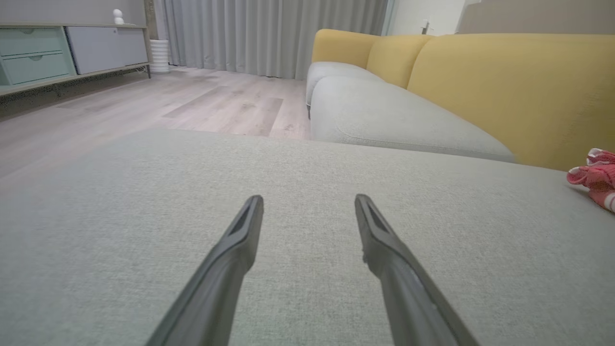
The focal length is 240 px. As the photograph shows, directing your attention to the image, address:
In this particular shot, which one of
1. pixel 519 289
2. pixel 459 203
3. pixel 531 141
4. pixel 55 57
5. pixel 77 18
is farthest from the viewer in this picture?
pixel 77 18

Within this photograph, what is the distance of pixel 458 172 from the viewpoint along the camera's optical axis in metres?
0.37

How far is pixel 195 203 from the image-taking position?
0.801ft

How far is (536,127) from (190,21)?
3909mm

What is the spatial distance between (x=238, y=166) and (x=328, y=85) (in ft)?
3.41

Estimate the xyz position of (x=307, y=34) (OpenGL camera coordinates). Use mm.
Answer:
(-5, 2060, -3197)

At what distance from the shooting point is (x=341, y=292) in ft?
0.59

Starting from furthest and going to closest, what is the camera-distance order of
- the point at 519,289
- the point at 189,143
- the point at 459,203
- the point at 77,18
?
1. the point at 77,18
2. the point at 189,143
3. the point at 459,203
4. the point at 519,289

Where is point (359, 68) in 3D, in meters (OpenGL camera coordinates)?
(0.459, 1.030, -2.082)

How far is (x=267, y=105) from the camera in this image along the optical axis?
2036 millimetres

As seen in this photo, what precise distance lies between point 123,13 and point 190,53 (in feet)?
3.33

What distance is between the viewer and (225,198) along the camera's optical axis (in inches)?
10.09

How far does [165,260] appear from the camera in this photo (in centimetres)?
18.7

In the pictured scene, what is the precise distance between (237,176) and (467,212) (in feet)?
0.92

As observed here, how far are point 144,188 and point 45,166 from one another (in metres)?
1.11

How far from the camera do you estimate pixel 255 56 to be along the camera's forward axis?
10.917 ft

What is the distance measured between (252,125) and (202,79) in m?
1.65

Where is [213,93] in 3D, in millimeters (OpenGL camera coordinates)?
(-878, 837, -2169)

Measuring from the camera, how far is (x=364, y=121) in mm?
680

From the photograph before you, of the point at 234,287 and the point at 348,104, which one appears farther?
the point at 348,104

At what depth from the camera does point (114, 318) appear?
0.15m

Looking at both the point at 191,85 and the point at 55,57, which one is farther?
the point at 191,85

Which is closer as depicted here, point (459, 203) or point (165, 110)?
point (459, 203)
